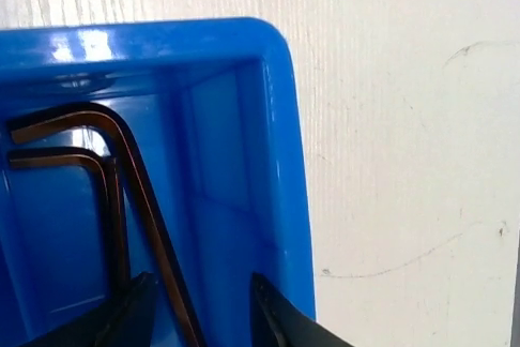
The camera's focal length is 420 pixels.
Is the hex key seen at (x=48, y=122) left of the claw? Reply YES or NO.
YES
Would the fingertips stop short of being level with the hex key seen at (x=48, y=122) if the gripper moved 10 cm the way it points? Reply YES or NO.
NO
